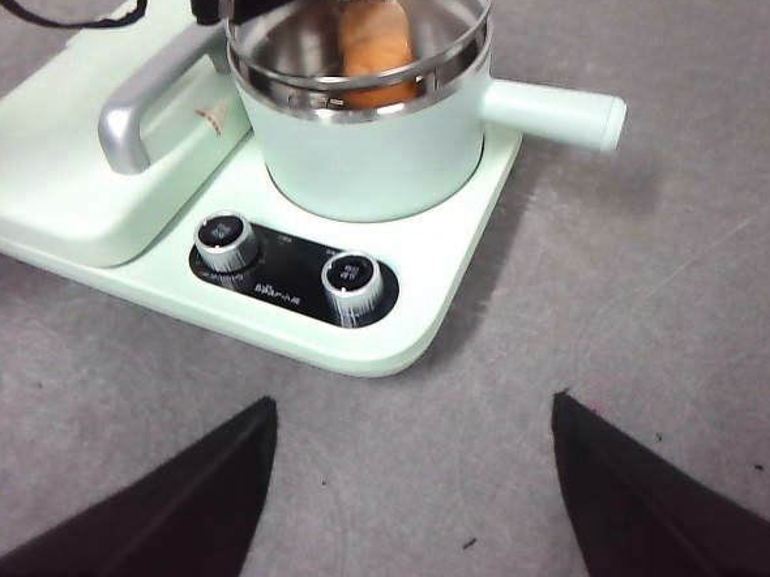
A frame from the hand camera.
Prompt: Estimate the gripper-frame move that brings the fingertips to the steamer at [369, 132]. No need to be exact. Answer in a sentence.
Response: Head 0.02 m left, 0.03 m up and 0.22 m forward.

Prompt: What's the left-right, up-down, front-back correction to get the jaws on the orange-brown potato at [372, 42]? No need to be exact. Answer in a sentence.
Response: It's 0.02 m left, 0.07 m up and 0.27 m forward.

